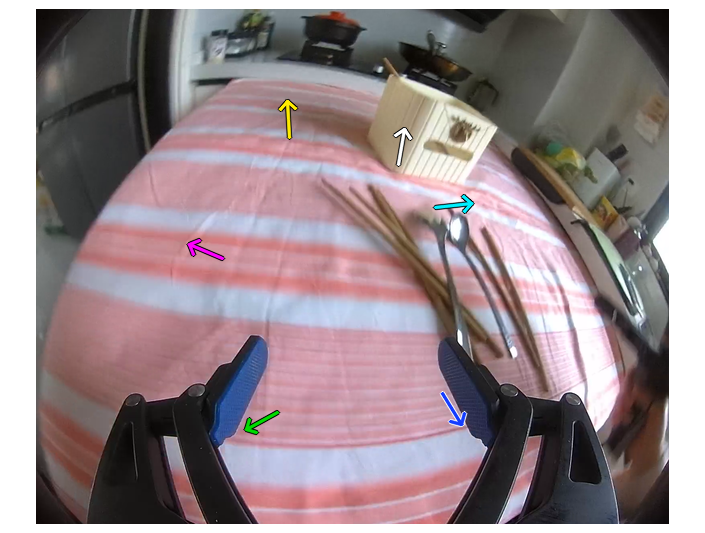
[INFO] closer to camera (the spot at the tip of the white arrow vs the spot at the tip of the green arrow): spot at the tip of the green arrow
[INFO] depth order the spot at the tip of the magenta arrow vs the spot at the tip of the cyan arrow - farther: spot at the tip of the cyan arrow
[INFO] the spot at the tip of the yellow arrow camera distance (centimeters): 41.7
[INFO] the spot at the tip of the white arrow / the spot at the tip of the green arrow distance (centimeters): 35.7
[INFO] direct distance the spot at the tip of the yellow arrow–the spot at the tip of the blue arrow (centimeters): 57.5
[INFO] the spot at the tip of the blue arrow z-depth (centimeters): 14.9
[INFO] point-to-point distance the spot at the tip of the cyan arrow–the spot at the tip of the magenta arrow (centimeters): 37.9
